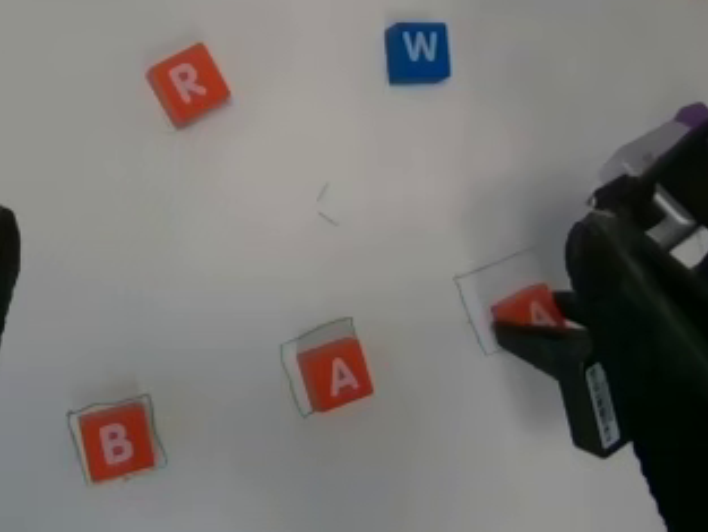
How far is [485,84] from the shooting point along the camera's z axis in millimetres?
428

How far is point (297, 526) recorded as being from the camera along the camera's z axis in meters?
0.371

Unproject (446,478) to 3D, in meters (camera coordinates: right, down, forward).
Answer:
(0.048, 0.115, 0.409)

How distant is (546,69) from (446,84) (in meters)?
0.067

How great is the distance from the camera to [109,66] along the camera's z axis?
33.9cm

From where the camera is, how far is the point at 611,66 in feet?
1.530

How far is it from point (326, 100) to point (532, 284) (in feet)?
0.517

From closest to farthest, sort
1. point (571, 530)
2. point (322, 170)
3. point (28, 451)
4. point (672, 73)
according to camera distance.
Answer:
1. point (28, 451)
2. point (322, 170)
3. point (571, 530)
4. point (672, 73)

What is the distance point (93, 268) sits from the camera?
33.3cm

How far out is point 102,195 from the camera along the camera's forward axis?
33.6 cm

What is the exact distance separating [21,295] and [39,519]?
0.341 ft

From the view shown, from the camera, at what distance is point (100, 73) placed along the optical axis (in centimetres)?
33.7

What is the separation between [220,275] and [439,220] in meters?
0.127

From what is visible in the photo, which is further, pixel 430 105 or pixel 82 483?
pixel 430 105

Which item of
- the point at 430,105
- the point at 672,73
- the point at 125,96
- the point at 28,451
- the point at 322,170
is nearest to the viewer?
the point at 28,451

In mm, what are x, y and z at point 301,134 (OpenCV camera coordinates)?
(-28, -68, 380)

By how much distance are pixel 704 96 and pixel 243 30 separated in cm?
30.1

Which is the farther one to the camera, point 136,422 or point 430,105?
point 430,105

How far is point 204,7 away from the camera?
0.361 metres

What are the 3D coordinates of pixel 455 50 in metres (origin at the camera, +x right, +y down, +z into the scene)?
(0.055, -0.120, 0.421)

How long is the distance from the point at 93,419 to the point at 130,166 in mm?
121

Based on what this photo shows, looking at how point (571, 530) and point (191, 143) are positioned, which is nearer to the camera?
point (191, 143)

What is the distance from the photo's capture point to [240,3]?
0.368m
